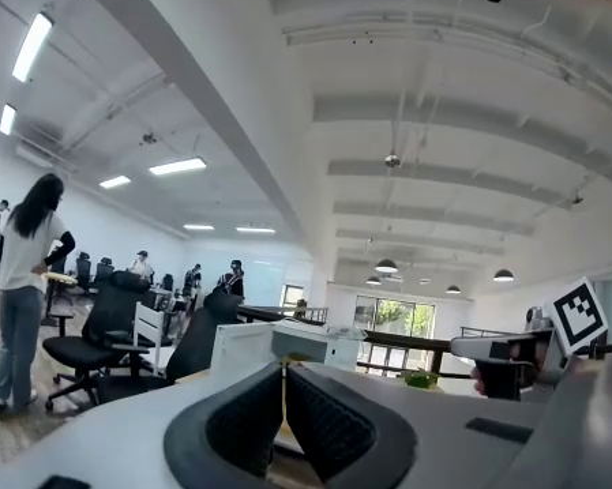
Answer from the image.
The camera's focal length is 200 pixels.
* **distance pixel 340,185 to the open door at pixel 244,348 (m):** 4.37
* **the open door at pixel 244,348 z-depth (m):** 0.76
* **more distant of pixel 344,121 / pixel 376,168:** pixel 376,168
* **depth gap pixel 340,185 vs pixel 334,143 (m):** 1.16
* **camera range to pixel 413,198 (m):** 4.55
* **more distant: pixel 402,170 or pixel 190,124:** pixel 402,170
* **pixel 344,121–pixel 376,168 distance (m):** 1.47
